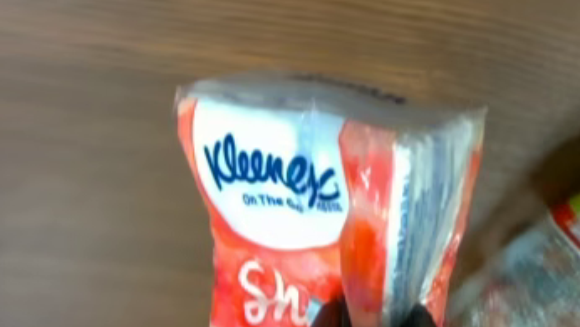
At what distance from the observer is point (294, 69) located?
19.6 cm

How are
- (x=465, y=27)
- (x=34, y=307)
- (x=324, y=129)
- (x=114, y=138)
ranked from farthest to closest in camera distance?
1. (x=34, y=307)
2. (x=114, y=138)
3. (x=465, y=27)
4. (x=324, y=129)

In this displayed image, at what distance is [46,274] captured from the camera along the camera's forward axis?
238 mm

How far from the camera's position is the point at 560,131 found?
0.655 feet

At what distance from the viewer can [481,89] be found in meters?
0.19

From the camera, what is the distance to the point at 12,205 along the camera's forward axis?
225mm

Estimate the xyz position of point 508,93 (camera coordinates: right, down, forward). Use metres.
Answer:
(0.082, -0.026, 0.194)

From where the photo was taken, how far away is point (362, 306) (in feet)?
0.27

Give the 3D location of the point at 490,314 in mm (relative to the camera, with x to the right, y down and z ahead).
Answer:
(82, 62, 217)

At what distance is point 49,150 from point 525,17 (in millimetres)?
180

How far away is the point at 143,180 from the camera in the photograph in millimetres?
218

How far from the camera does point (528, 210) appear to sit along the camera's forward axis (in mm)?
215

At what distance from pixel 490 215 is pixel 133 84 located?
147 millimetres

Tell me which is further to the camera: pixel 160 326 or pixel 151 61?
pixel 160 326

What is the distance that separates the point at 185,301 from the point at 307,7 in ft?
0.44

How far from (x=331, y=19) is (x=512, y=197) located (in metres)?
0.10

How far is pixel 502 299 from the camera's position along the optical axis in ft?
0.70

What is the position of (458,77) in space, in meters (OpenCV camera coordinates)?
(0.062, -0.032, 0.193)

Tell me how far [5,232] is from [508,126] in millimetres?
199

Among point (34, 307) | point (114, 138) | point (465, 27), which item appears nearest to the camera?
point (465, 27)

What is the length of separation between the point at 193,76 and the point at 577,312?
174mm

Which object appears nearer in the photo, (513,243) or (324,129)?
(324,129)
